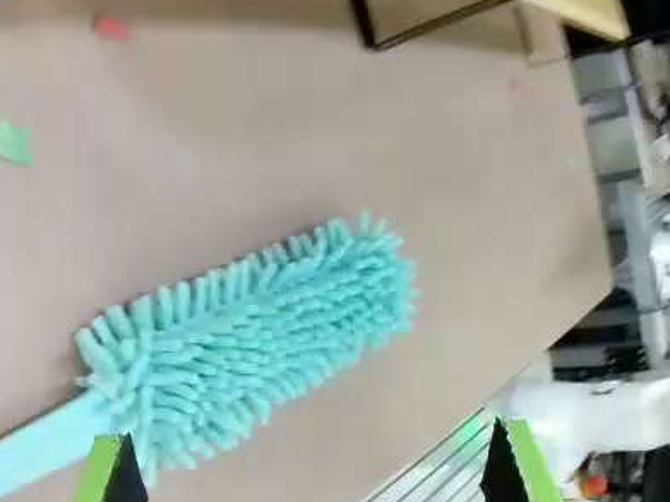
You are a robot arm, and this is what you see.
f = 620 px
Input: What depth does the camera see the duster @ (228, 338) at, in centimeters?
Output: 41.2
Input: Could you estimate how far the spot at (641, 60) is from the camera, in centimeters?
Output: 181.9
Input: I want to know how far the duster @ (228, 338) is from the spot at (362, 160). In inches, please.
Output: 9.1
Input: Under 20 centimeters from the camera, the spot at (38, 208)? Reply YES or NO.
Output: NO.
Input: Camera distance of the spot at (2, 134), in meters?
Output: 0.326
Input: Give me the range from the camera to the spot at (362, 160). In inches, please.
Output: 22.3
